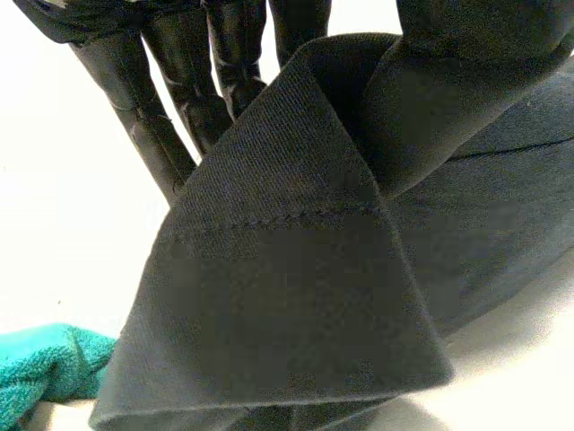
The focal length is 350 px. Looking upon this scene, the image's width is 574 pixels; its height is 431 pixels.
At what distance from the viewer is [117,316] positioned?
630 mm

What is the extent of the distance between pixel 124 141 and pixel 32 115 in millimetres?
140

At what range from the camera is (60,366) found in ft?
0.86

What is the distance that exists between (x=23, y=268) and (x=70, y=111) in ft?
0.89

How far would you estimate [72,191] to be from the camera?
597 millimetres

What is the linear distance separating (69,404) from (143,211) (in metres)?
0.42

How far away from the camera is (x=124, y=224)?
2.089ft

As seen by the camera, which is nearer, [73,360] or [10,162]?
[73,360]

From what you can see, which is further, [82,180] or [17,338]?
[82,180]

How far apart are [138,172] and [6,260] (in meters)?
0.25

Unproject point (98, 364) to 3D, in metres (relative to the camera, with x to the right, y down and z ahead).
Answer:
(-0.169, 0.130, 0.311)

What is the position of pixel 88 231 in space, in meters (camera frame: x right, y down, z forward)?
(-0.347, 0.022, 0.608)

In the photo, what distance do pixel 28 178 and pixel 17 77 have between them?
161 millimetres

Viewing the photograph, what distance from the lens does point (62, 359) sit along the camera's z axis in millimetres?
264

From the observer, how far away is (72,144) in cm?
59.7

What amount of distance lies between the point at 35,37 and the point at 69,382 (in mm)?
575

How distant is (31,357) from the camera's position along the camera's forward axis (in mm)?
250

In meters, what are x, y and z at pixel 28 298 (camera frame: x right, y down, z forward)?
(-0.420, 0.130, 0.564)

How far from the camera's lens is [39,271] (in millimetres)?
573

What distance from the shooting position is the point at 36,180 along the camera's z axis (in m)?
0.57
